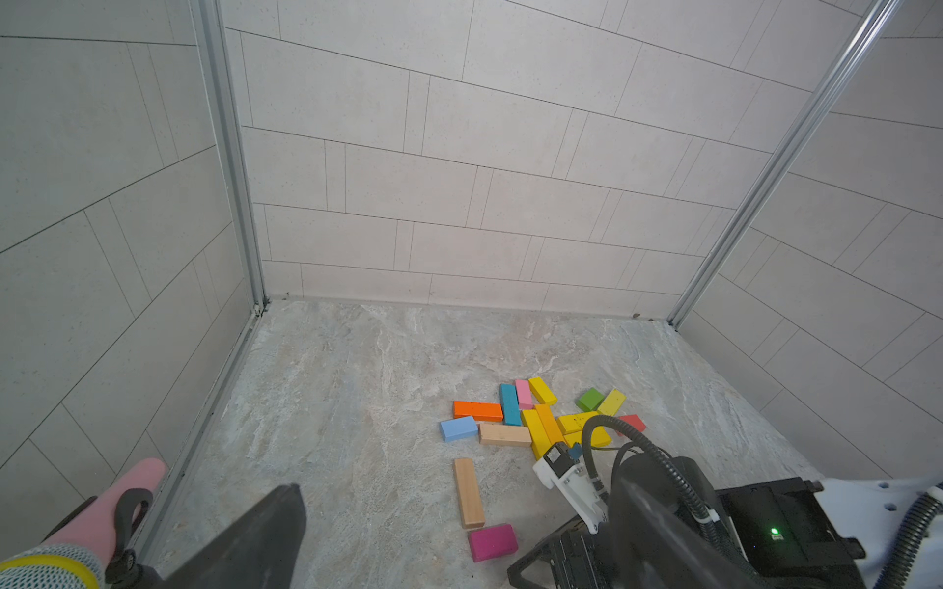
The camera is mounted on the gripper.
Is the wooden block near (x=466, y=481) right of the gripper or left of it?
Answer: right
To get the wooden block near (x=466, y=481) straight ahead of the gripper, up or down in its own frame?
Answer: down
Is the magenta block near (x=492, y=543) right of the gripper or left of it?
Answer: right
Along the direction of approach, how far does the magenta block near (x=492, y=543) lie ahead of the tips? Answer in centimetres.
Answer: 18.6
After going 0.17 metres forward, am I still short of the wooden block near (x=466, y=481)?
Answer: Yes
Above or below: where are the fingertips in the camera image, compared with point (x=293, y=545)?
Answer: Above
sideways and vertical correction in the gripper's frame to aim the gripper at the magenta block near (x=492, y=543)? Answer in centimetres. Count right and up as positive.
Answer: 4.4, -34.9
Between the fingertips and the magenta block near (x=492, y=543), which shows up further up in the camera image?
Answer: The fingertips
